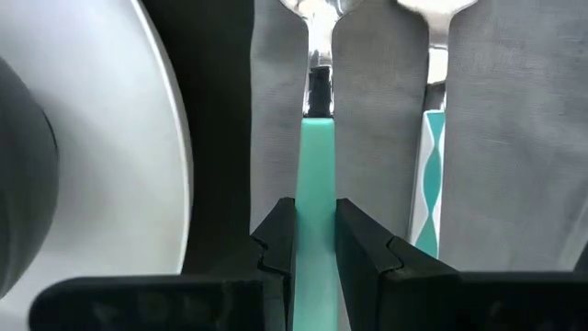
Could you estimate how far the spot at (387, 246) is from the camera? 6.9 centimeters from the camera.
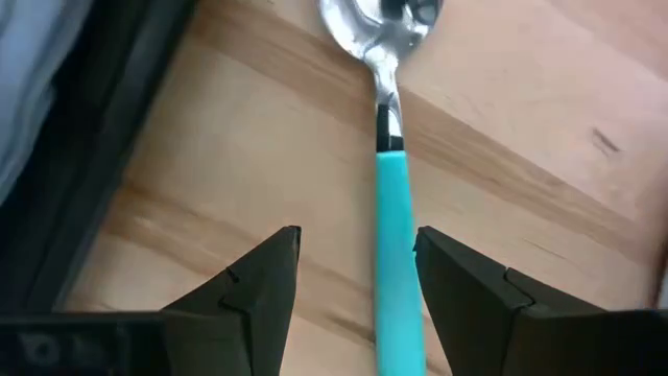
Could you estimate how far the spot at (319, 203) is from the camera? 12.8 centimeters from the camera.
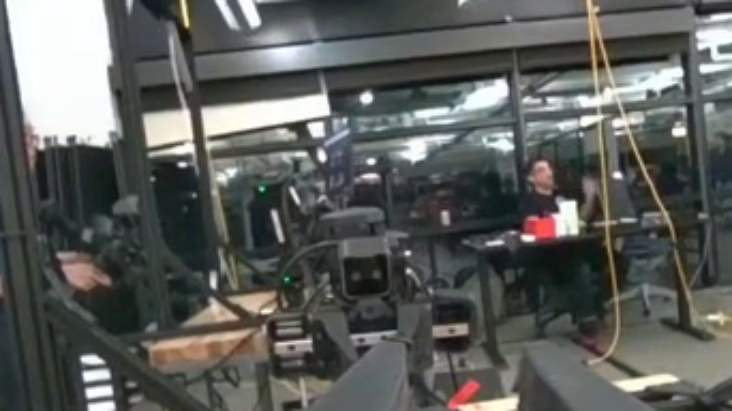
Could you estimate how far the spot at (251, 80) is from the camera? 456.3 centimeters from the camera.
